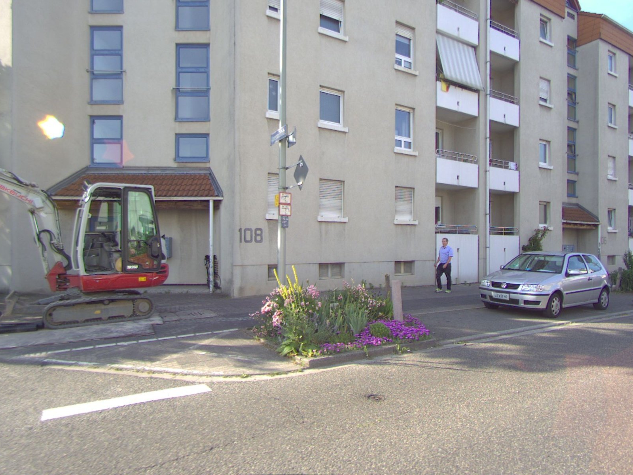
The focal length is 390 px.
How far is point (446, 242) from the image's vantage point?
1263 centimetres

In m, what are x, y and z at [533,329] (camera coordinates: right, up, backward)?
(3.97, -1.62, -7.35)

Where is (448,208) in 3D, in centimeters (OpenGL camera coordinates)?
(566, 119, -1712)

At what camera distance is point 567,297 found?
30.5 ft

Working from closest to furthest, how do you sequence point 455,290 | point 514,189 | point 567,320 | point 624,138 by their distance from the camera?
point 567,320 → point 455,290 → point 514,189 → point 624,138

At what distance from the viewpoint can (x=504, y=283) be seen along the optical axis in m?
9.04

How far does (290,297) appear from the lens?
6.11 m

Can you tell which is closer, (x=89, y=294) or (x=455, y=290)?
(x=89, y=294)

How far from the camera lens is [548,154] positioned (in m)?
19.2

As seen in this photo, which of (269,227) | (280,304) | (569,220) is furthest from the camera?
(569,220)

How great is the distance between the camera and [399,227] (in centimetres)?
1383

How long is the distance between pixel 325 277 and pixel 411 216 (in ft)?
13.9

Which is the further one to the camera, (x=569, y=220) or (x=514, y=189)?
(x=569, y=220)

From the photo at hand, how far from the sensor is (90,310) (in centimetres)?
679

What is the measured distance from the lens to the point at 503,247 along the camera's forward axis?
17088 mm

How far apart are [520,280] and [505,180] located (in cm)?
975

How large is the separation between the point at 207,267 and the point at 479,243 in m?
11.1

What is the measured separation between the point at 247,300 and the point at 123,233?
3.64m

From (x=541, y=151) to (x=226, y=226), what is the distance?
52.7 feet

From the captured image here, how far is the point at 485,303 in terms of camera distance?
388 inches

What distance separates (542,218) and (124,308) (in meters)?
18.8

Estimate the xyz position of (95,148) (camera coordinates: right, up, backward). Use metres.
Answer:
(-7.38, 2.85, -12.61)

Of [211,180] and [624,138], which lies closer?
[211,180]
